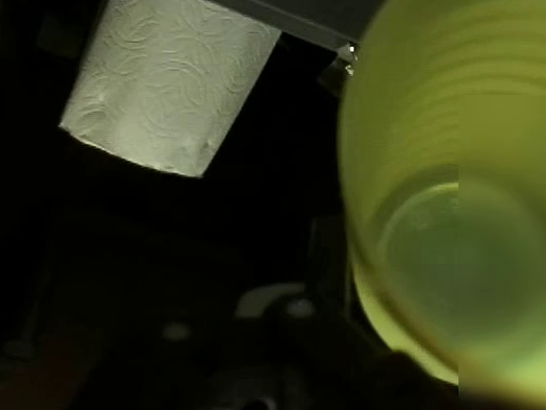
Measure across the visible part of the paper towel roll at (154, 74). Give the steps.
Physical span ≈ 13.1 cm
Edges: (88, 47), (240, 110)
Span in pixels = sqrt((240 - 88)^2 + (110 - 47)^2) = 165 px
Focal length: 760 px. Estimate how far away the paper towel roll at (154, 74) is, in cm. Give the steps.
Distance from the camera = focal length * physical span / span in pixels = 760 * 13.1 / 165 = 60.3 cm
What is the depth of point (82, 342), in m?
0.820
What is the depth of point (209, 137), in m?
0.638
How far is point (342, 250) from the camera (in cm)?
14.2
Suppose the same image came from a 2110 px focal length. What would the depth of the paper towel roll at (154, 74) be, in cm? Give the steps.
Distance from the camera = focal length * physical span / span in pixels = 2110 * 13.1 / 165 = 167.5 cm
